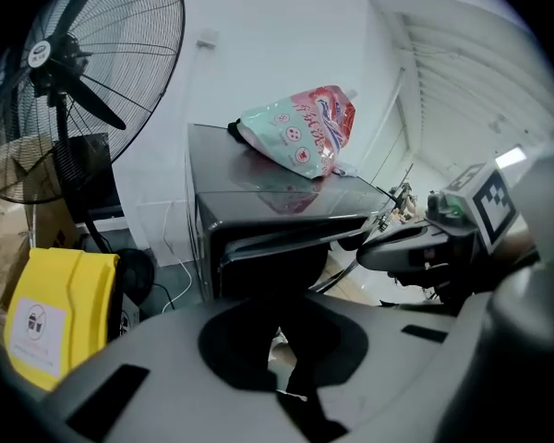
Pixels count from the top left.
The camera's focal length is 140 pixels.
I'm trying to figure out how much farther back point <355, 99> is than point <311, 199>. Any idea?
0.744 meters more distance.
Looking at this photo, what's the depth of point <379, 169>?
Somewhere near 2.093 meters.
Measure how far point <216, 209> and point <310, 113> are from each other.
0.209 meters
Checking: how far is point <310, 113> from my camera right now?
Approximately 0.186 meters.
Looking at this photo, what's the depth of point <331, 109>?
Around 0.234 meters.
